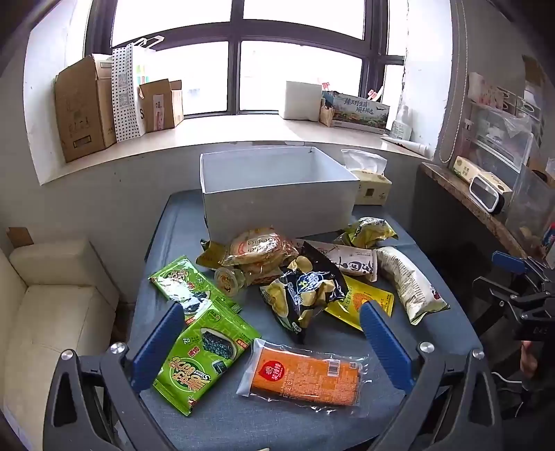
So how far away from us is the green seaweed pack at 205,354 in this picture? Approximately 221mm.
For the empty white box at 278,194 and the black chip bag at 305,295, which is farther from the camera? The empty white box.
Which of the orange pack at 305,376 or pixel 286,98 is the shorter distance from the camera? The orange pack at 305,376.
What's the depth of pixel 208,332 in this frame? Approximately 240mm.
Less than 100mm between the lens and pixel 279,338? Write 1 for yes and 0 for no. 0
